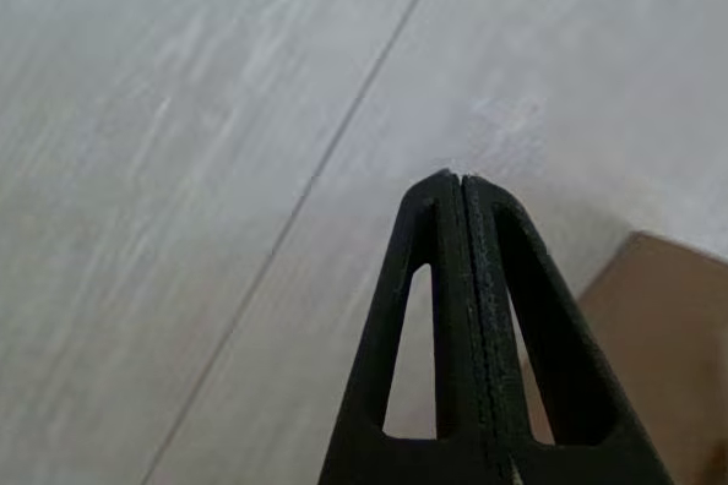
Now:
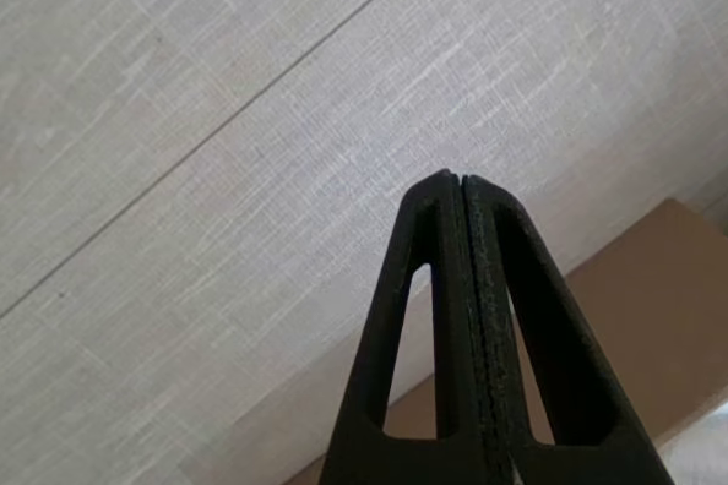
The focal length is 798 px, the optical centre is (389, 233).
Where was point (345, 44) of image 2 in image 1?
[271, 294]
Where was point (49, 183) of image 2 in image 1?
out of view
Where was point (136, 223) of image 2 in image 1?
out of view
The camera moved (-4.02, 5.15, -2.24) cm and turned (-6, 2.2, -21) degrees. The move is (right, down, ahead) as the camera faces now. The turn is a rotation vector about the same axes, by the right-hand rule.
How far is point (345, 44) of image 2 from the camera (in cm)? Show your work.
Same point in image 1: (271, 294)
Lens distortion: small
Corrected for the turn = (271, 294) rotated by (6, -2.2, 21) degrees = (241, 160)
Disparity in y = 160 - 44 = 116 px
Pixels from centre = 160 - 233 = -73 px
Depth = (focal length * move down - pixels from centre * move ahead) / disparity = (798 * 5.15 - (-73) * (-2.24)) / 116 = (4109.7 - 163.52) / 116 = 3946.18 / 116 = 34.0 cm
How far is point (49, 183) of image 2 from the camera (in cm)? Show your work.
Same point in image 1: out of view, so can't triangulate
Estimated depth: about 34.3 cm
